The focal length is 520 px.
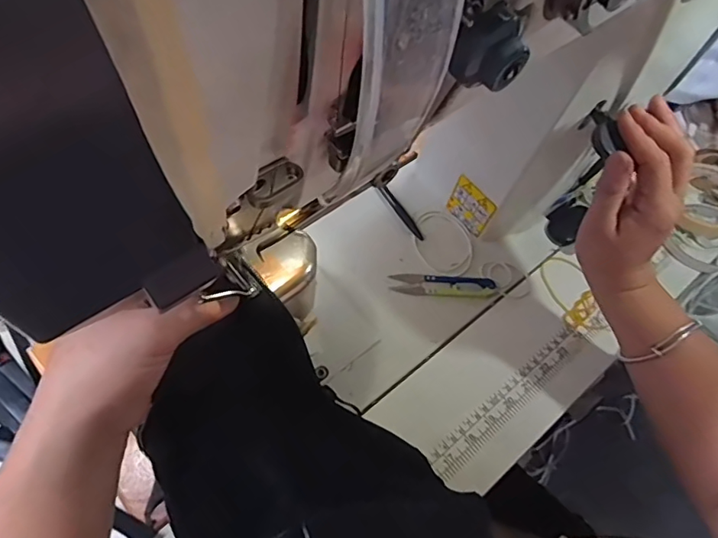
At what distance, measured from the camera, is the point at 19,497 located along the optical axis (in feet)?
0.75

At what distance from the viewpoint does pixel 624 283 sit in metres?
0.39

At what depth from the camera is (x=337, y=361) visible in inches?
18.39

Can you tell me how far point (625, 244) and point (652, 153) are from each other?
0.212ft

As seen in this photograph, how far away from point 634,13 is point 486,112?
15.5 centimetres

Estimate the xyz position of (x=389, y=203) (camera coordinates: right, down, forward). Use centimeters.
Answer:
(3.2, -6.8, 54.6)

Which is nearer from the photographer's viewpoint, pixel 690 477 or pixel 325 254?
pixel 690 477

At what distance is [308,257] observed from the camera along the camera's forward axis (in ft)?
1.06

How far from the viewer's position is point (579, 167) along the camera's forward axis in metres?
0.50

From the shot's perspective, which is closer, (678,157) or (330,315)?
(678,157)

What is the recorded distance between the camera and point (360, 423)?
337 mm

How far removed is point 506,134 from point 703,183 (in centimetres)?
29.7

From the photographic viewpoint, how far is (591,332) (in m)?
0.50

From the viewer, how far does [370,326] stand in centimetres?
48.9

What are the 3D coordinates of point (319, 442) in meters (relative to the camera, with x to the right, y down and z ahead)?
(-0.022, 0.097, 0.291)

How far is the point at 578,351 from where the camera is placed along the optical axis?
490 mm

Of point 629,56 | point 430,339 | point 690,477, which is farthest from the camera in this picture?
point 430,339

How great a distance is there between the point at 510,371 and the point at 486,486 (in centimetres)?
10.6

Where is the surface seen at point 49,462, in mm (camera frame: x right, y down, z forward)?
(-138, 86, 231)

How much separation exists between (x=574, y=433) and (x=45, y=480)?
1.14m

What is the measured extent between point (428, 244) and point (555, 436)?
0.82m

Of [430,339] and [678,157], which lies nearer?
[678,157]

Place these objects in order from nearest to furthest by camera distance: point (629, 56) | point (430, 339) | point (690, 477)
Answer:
point (629, 56) → point (690, 477) → point (430, 339)
